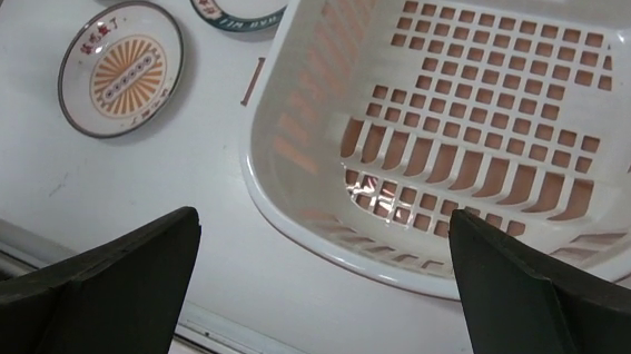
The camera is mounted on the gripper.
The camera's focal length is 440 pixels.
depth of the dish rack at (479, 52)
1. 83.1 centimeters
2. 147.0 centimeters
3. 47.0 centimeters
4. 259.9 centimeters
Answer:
3.
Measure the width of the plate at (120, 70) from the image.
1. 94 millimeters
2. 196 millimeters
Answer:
2.
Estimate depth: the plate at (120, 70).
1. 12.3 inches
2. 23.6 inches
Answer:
2.
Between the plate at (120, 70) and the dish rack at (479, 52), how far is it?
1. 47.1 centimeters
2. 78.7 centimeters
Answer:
1.
